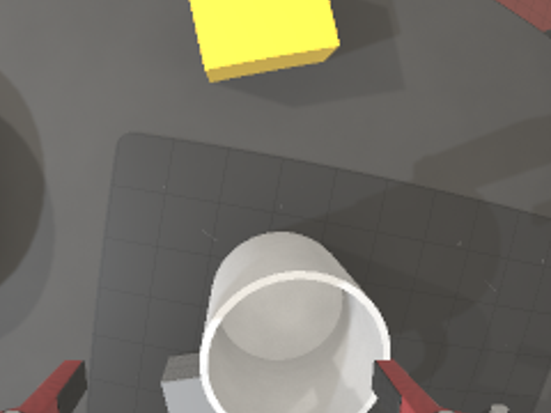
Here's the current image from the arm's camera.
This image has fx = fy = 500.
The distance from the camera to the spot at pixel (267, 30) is 21.2 cm.
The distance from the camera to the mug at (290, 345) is 26.9 cm.
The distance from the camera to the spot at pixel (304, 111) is 25.9 cm.
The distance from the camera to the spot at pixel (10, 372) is 26.4 cm.
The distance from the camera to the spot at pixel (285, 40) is 21.3 cm.
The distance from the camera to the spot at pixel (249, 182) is 26.1 cm.
